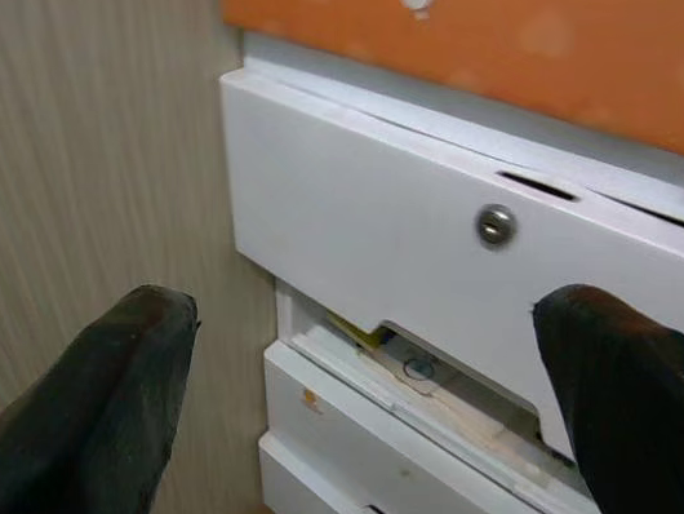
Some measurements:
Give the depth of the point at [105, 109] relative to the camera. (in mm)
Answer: 277 mm.
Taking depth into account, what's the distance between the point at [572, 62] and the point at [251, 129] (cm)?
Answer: Just about 19 cm.
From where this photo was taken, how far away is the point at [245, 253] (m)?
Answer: Around 0.40 m.
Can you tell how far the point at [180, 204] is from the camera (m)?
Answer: 0.35 m or so.
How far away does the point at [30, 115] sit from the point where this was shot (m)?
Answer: Close to 0.25 m.
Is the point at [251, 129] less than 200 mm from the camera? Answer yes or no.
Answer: No.
